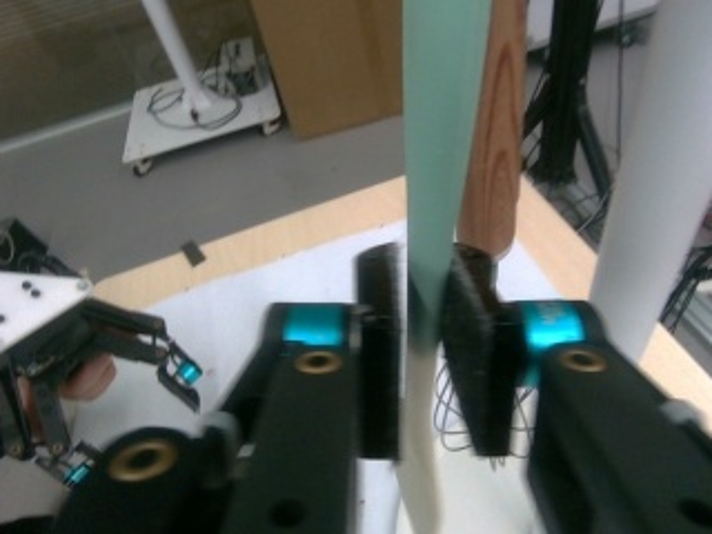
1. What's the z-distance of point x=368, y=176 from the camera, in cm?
170.2 centimeters.
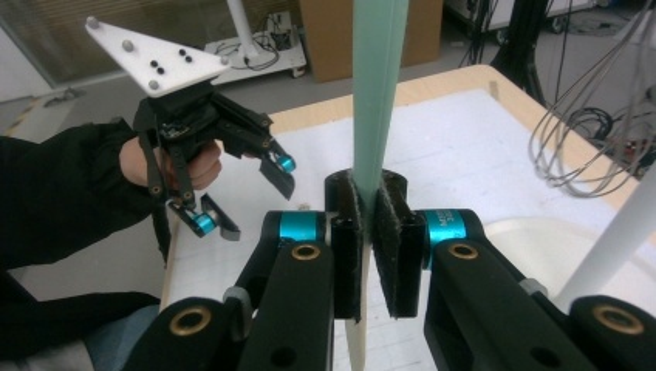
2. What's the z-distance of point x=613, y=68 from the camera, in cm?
163.6 centimeters.
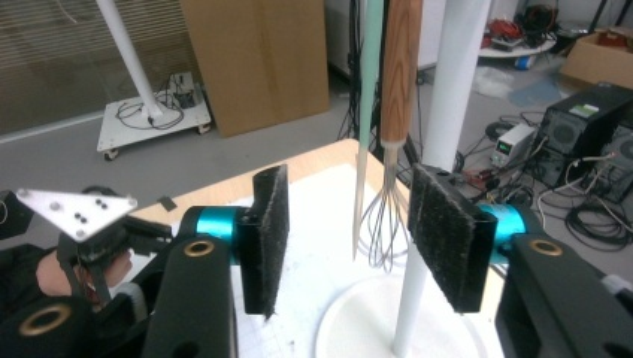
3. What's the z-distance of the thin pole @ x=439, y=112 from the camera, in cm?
17.8 centimeters.
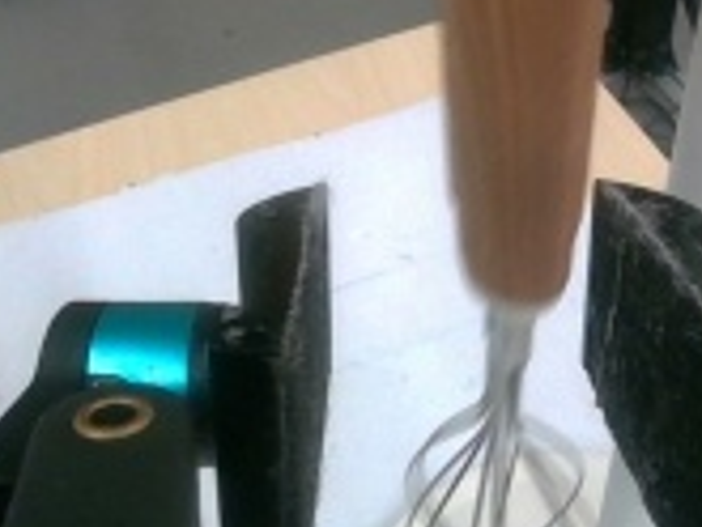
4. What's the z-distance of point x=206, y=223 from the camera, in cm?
57.9 centimeters.
